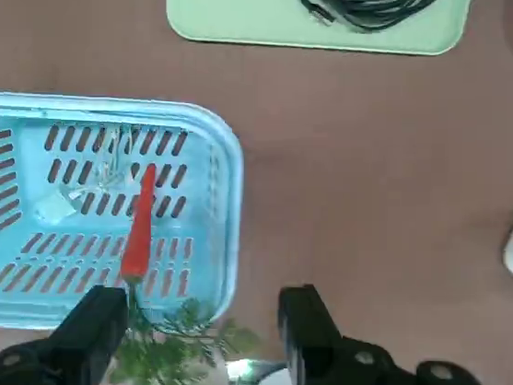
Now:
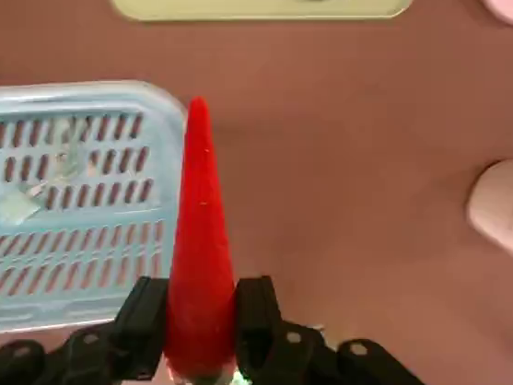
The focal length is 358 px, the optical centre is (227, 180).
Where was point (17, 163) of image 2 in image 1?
[62, 166]
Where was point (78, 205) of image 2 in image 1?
[112, 213]
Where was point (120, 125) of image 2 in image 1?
[163, 142]
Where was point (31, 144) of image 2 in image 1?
[78, 149]
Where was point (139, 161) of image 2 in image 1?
[176, 178]
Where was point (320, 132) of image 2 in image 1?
[356, 162]
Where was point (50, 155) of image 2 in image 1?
[93, 161]
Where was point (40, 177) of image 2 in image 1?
[81, 181]
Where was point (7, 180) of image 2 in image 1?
[50, 180]
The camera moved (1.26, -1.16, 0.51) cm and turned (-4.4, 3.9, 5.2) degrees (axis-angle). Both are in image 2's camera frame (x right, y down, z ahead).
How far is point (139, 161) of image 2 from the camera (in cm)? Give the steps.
Same point in image 1: (176, 178)
Lens distortion: small
Corrected for the turn = (176, 178) rotated by (4.4, -3.9, -5.2) degrees = (149, 156)
Shift in x = 149 - 139 = 10 px
Pixels from centre = 149 - 227 = -78 px
Depth = (focal length * move right - pixels from centre * move ahead) / shift = (358 * 1.26 - (-78) * 0.51) / 10 = (451.08 - (-39.78)) / 10 = 490.86 / 10 = 49.1 cm
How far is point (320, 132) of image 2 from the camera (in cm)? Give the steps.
Same point in image 1: (356, 162)
Lens distortion: small
Corrected for the turn = (356, 162) rotated by (4.4, -3.9, -5.2) degrees = (327, 125)
Shift in x = 327 - 320 = 7 px, too small to triangulate
Depth by eye ~ 50.8 cm
